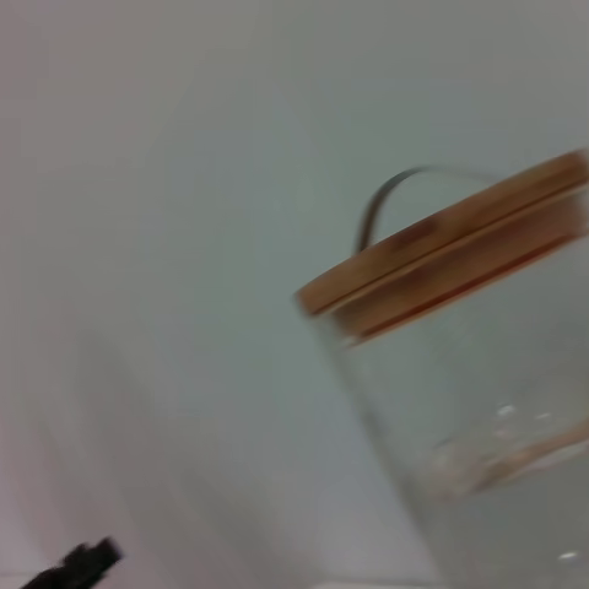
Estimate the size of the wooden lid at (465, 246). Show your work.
Physical span ≈ 11.9 cm
Edge pixels: (331, 311), (582, 190)
Apparent span = √((582 - 331)² + (311 - 190)²) = 279 px
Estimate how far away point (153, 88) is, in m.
0.448
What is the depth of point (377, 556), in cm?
49.9
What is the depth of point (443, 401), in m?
0.397
